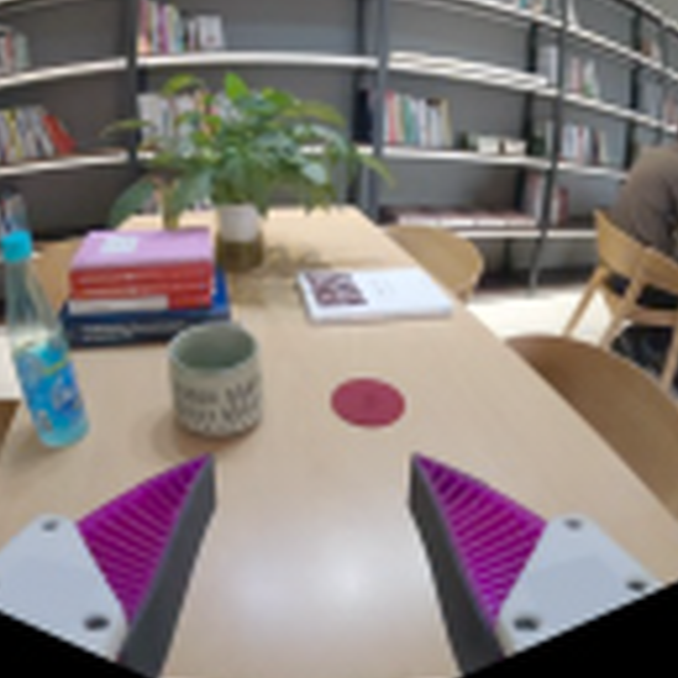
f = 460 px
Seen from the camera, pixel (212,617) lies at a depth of 29 cm.
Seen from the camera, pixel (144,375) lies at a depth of 55 cm.
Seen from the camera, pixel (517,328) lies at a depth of 233 cm.
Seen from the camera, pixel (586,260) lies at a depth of 310 cm.
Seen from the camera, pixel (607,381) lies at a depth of 68 cm.
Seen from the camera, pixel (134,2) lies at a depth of 133 cm.
